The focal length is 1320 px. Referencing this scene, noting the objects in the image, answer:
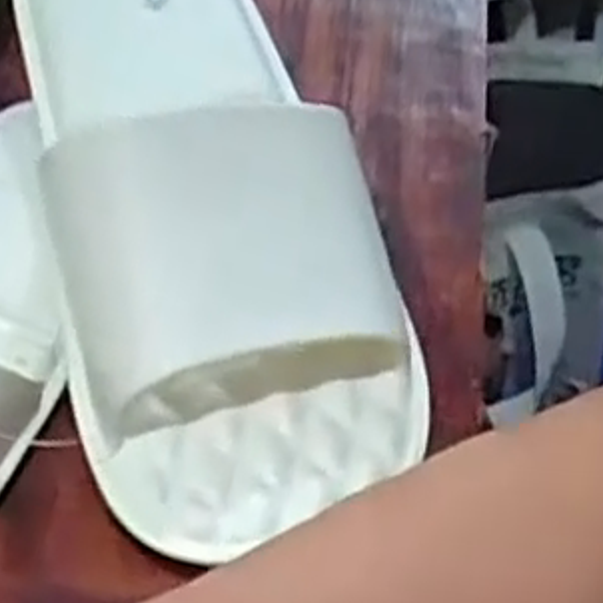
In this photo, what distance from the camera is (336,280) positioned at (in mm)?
404

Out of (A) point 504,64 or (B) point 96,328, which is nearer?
(B) point 96,328

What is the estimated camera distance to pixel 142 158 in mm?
378

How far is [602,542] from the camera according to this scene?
1.020ft

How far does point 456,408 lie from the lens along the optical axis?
399mm

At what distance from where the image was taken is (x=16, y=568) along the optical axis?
1.195ft

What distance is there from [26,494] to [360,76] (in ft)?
0.647

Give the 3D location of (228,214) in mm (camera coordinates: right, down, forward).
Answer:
(-21, -25, 390)

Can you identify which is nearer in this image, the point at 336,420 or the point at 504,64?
the point at 336,420

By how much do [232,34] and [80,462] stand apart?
16.6cm

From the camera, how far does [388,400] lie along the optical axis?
1.280ft

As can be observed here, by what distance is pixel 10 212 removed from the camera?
0.423 meters

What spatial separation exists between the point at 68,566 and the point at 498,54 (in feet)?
2.153

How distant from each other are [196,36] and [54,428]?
0.150 metres

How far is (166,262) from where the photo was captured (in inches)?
15.55

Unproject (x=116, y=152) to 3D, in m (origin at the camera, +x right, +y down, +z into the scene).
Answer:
(-0.052, -0.042, 0.376)

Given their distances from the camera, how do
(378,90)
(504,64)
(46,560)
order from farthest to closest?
(504,64) → (378,90) → (46,560)

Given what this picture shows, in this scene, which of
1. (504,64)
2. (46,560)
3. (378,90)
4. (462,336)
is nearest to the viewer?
(46,560)

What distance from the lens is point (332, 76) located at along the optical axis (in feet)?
1.597

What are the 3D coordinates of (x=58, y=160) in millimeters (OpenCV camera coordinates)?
(-69, -40, 378)

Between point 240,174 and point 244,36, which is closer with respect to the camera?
point 240,174

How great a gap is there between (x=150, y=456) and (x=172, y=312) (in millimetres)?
52

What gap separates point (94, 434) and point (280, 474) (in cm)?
5.4
